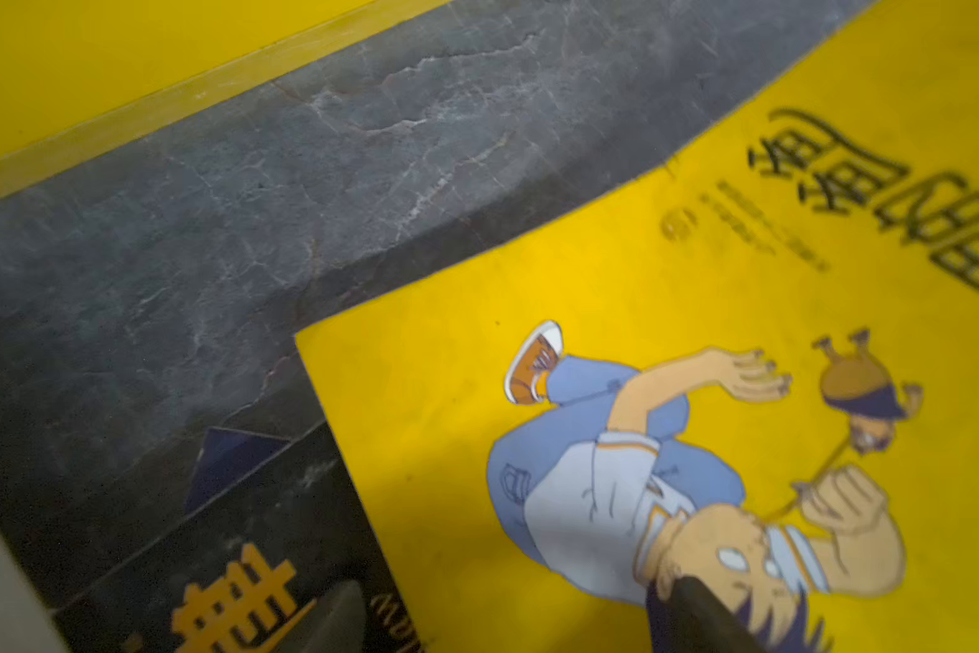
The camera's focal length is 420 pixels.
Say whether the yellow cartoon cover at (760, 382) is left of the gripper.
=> no
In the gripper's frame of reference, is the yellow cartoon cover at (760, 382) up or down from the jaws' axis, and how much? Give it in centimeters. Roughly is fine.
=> up by 4 cm
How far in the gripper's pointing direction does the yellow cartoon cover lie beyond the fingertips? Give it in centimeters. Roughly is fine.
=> 3 cm
